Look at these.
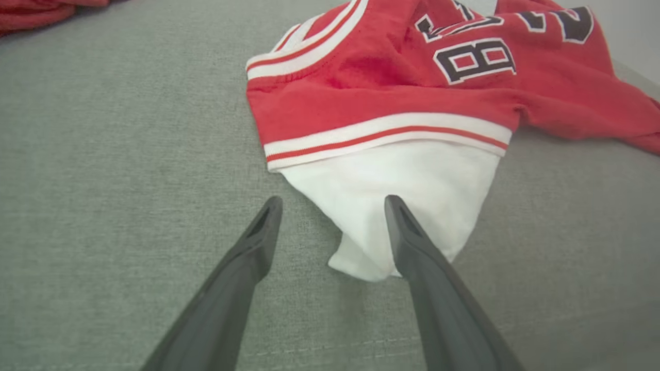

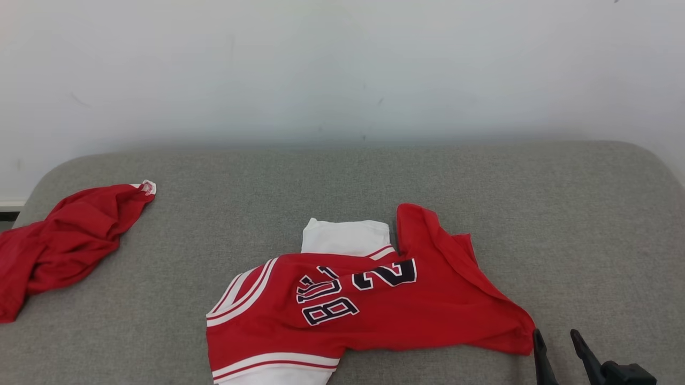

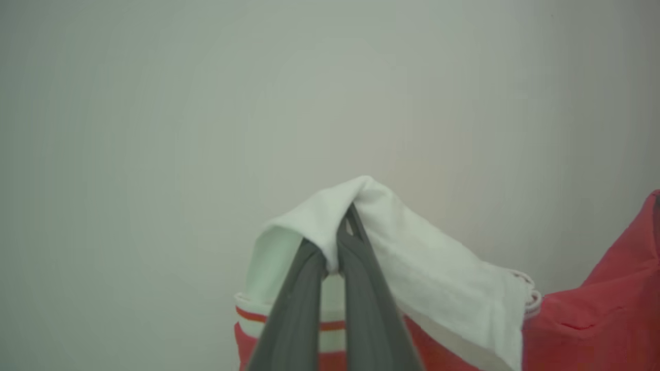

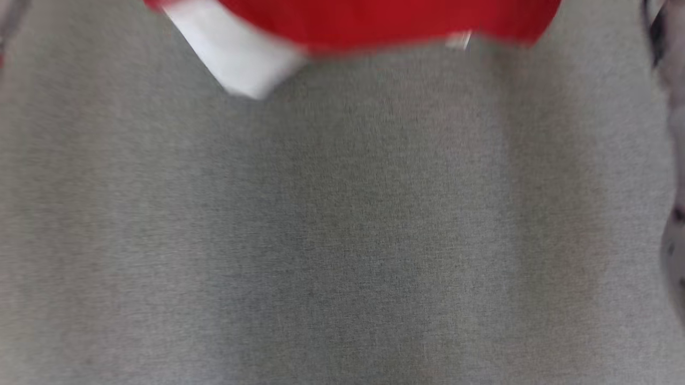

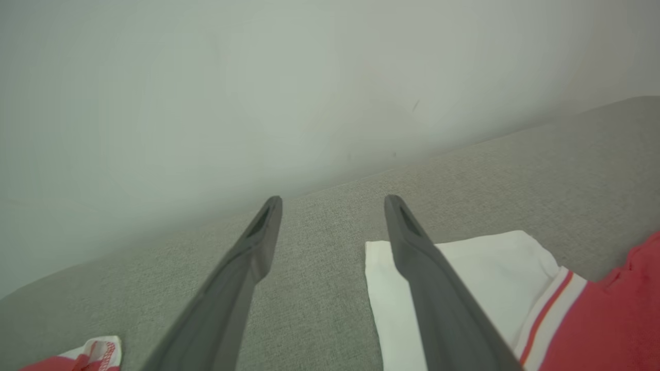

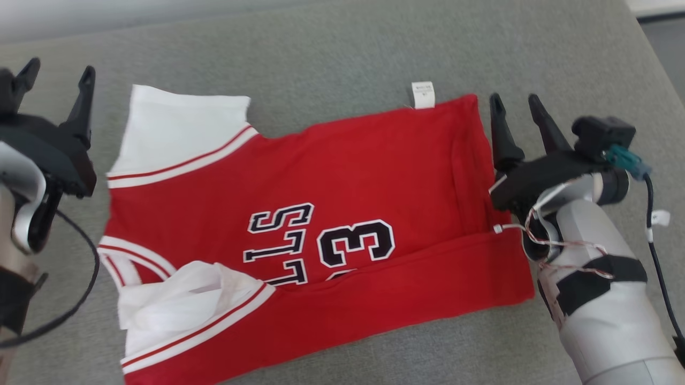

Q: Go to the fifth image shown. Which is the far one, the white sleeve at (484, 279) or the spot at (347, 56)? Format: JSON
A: {"answer": "spot at (347, 56)"}
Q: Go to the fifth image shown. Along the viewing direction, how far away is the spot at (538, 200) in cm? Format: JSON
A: {"answer_cm": 25.4}
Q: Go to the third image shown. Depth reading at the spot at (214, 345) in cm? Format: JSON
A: {"answer_cm": 32.1}
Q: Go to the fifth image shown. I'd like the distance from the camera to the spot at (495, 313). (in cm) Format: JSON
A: {"answer_cm": 17.5}
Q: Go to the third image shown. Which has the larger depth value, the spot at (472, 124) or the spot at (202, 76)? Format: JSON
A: {"answer": "spot at (472, 124)"}
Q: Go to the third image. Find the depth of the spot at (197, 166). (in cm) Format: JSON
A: {"answer_cm": 29.1}
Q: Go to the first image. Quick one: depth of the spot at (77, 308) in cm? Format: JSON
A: {"answer_cm": 10.2}
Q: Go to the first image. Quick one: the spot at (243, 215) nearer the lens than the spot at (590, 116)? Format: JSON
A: {"answer": true}
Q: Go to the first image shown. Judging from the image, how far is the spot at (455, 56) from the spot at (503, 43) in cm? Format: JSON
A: {"answer_cm": 4.4}
